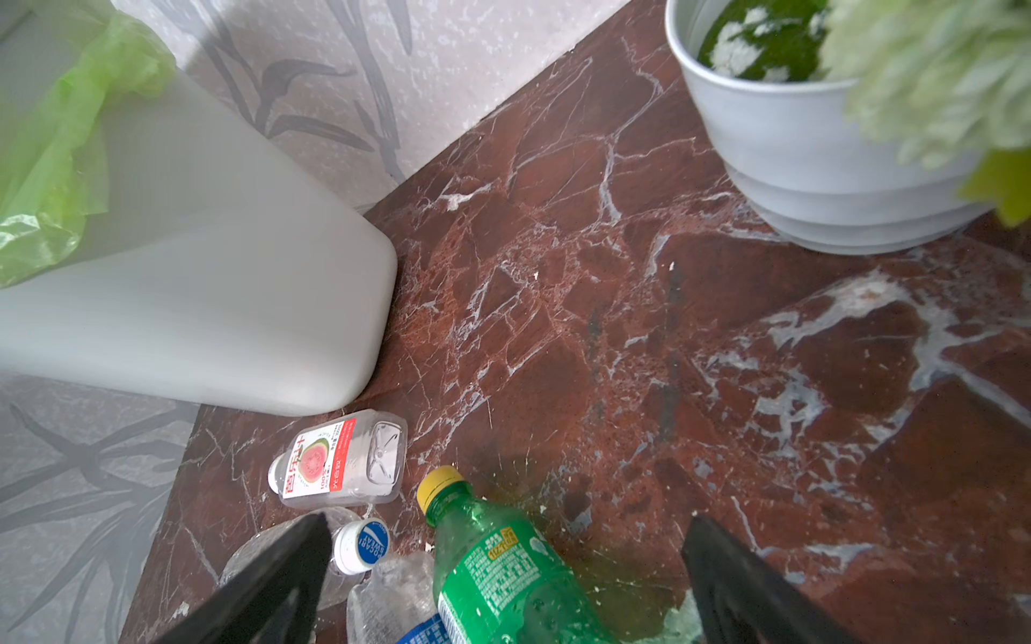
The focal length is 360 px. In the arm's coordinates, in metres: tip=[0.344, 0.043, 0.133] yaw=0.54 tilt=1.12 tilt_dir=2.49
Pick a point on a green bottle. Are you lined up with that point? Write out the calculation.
Green bottle: at (510, 595)
Spot straight below the gripper: (648, 538)
Error right in the picture ~ -0.046 m
Error up in the picture ~ -0.020 m
Picture right, in the arm's axes = (cos(yaw), sin(yaw)) = (cos(0.54), sin(0.54)) = (0.858, 0.514)
Picture up, in the arm's axes = (-sin(yaw), cos(yaw)) = (-0.514, 0.858)
Move = error right * picture right + error up * picture up = -0.046 * (0.858, 0.514) + (-0.020) * (-0.514, 0.858) = (-0.029, -0.041) m
New position = tip + move = (0.344, 0.043) + (-0.029, -0.041) = (0.315, 0.002) m
Length of the move = sqrt((-0.029)**2 + (-0.041)**2) = 0.050 m
Lined up (within 0.02 m)? 0.050 >= 0.02, so no
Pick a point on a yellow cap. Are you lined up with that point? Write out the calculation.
Yellow cap: at (445, 475)
Spot straight below the gripper: (648, 538)
Error right in the picture ~ -0.105 m
Error up in the picture ~ 0.033 m
Picture right, in the arm's axes = (cos(yaw), sin(yaw)) = (cos(0.54), sin(0.54)) = (0.858, 0.514)
Picture up, in the arm's axes = (-sin(yaw), cos(yaw)) = (-0.514, 0.858)
Move = error right * picture right + error up * picture up = -0.105 * (0.858, 0.514) + 0.033 * (-0.514, 0.858) = (-0.107, -0.026) m
New position = tip + move = (0.344, 0.043) + (-0.107, -0.026) = (0.237, 0.017) m
Length of the move = sqrt((-0.107)**2 + (-0.026)**2) = 0.110 m
Lined up (within 0.02 m)? 0.110 >= 0.02, so no
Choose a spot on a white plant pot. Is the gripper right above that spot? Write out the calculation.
White plant pot: at (825, 184)
Spot straight below the gripper: (648, 538)
Error right in the picture ~ 0.102 m
Error up in the picture ~ 0.096 m
Picture right, in the arm's axes = (cos(yaw), sin(yaw)) = (cos(0.54), sin(0.54)) = (0.858, 0.514)
Picture up, in the arm's axes = (-sin(yaw), cos(yaw)) = (-0.514, 0.858)
Move = error right * picture right + error up * picture up = 0.102 * (0.858, 0.514) + 0.096 * (-0.514, 0.858) = (0.038, 0.135) m
New position = tip + move = (0.344, 0.043) + (0.038, 0.135) = (0.382, 0.178) m
Length of the move = sqrt(0.038**2 + 0.135**2) = 0.140 m
Lined up (within 0.02 m)? 0.140 >= 0.02, so no
